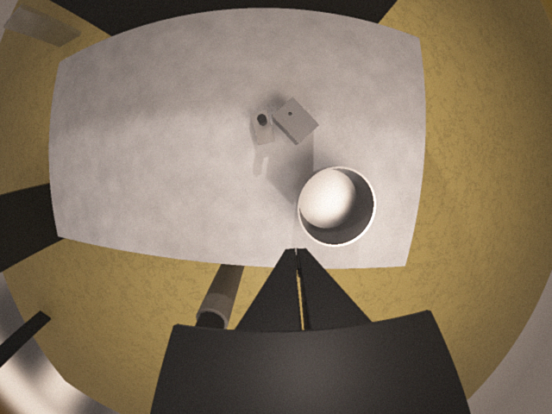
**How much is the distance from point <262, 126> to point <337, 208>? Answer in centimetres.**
23.0

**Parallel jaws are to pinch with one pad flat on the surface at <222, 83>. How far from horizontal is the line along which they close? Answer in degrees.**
90

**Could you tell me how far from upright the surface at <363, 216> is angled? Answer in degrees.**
3

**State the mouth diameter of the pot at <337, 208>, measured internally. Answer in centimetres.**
13.9

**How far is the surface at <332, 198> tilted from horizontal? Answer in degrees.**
0

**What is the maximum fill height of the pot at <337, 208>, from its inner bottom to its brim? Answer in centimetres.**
7.9

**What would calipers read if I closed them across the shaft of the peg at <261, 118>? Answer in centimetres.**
1.7

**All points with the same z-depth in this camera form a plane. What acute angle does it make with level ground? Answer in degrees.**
13

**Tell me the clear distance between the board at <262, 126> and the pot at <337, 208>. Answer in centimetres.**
9.4

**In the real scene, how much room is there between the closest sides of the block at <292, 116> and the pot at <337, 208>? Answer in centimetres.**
5.9

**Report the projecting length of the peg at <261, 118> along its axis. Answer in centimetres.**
3.6

